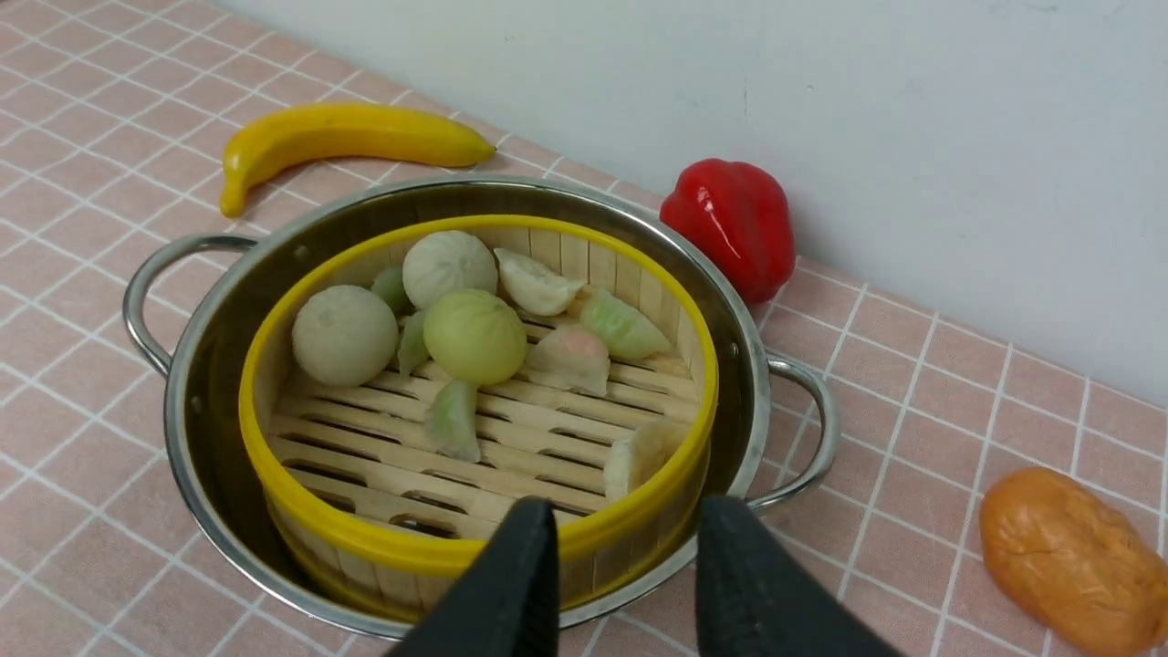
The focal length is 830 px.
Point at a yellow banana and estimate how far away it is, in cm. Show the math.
Pixel: (318, 130)
Opposite edges: (224, 170), (454, 120)
Apparent size = sqrt((454 - 224)**2 + (170 - 120)**2) = 235 px
Real size ~ 15.8 cm
Distance = focal length * real size / apparent size = 830 * 15.8 / 235 = 55.8 cm
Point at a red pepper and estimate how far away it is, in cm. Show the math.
Pixel: (727, 211)
Opposite edges: (686, 168), (792, 271)
Apparent size = sqrt((792 - 686)**2 + (271 - 168)**2) = 148 px
Real size ~ 9.3 cm
Distance = focal length * real size / apparent size = 830 * 9.3 / 148 = 52.2 cm
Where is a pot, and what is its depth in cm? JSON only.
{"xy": [213, 471], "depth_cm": 36.2}
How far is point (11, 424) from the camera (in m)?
0.435
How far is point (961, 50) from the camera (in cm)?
45.3
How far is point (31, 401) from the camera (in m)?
0.446
